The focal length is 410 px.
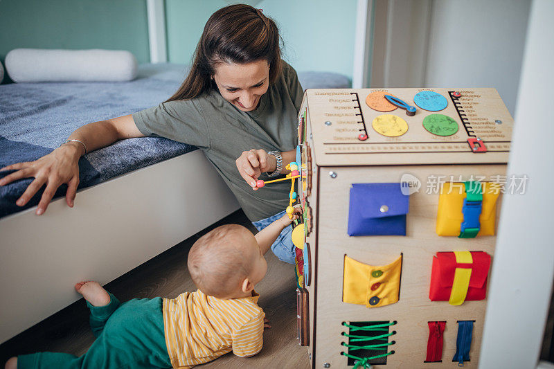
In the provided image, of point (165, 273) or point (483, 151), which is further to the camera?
point (165, 273)

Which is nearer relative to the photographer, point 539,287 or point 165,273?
point 539,287

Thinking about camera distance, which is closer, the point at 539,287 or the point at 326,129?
the point at 539,287

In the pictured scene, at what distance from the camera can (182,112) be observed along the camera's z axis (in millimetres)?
1118

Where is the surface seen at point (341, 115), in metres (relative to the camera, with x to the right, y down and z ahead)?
(0.13, -0.14, 0.81)

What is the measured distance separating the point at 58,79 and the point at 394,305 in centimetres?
185

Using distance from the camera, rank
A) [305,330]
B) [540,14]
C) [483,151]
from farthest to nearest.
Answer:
[305,330] → [483,151] → [540,14]

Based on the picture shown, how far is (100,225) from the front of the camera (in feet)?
3.33

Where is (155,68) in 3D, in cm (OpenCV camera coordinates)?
(-71, -68, 235)

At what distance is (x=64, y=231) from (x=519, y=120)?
919mm

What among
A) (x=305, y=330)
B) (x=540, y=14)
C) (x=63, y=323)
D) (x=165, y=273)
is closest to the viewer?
(x=540, y=14)

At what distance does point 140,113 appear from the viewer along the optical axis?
112cm

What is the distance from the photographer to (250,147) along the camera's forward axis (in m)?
1.18

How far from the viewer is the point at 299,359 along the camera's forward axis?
0.98 meters

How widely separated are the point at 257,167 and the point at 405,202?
39 centimetres

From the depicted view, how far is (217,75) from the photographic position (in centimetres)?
106

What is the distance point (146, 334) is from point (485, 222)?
77cm

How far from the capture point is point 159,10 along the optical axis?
2664 mm

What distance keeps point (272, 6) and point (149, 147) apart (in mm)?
1661

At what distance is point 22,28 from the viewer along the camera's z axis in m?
2.04

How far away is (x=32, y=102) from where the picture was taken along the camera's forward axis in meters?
1.50

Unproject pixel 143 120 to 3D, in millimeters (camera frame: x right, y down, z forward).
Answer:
(-364, -176, 1107)

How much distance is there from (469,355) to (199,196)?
2.83 feet
